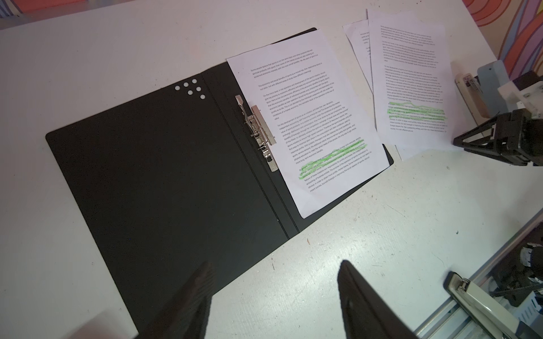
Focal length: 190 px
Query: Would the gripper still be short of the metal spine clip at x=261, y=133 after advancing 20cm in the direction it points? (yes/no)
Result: Yes
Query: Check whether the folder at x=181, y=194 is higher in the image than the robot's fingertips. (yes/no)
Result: Yes
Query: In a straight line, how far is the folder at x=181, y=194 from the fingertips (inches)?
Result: 9.6in
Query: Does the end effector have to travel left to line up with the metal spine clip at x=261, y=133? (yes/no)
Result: Yes
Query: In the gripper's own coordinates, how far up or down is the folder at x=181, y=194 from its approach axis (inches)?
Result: Down by 3.2in
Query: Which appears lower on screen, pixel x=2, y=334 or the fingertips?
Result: Pixel x=2, y=334
